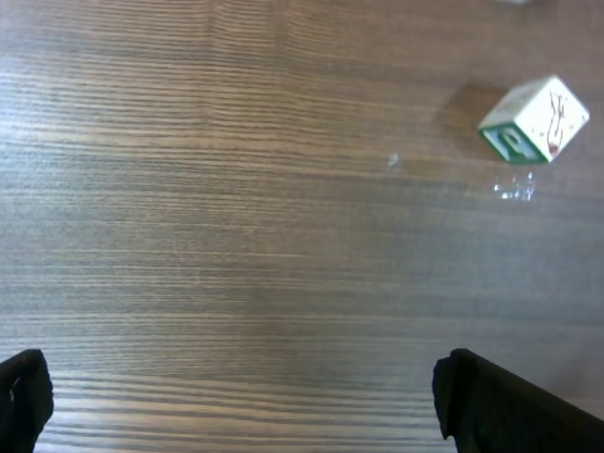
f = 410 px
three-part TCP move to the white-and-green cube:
Right 142 mm, up 33 mm, forward 131 mm.
